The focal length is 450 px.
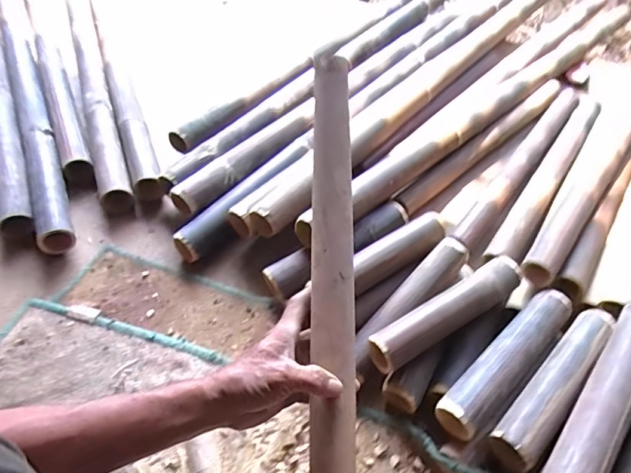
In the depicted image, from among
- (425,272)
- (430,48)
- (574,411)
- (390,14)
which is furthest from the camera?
(390,14)

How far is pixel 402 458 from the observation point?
0.62 m

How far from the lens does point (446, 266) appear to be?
0.72m

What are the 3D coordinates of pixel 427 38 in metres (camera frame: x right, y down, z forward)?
(0.328, -0.578, 1.315)

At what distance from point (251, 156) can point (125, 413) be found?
62.4cm

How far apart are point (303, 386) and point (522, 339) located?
1.187 ft

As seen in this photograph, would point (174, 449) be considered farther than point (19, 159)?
No

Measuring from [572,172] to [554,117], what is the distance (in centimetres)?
21.0

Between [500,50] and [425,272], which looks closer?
[425,272]

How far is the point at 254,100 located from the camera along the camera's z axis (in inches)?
42.36

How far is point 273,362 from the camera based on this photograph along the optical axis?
1.442ft

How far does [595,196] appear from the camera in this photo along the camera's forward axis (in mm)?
814

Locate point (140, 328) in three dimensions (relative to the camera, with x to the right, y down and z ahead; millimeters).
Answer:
(-284, 150, 750)

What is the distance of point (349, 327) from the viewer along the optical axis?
0.49m

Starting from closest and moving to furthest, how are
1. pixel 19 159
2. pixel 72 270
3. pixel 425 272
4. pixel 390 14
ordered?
1. pixel 425 272
2. pixel 72 270
3. pixel 19 159
4. pixel 390 14

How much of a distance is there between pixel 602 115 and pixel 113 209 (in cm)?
114.3

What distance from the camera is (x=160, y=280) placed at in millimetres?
811

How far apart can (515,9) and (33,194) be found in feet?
4.50

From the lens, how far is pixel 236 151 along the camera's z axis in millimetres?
930

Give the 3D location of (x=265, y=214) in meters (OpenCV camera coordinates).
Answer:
(-0.083, -0.036, 0.753)

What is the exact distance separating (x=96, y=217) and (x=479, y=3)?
4.394 feet

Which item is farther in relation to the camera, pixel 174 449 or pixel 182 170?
pixel 182 170

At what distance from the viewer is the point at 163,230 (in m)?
0.89
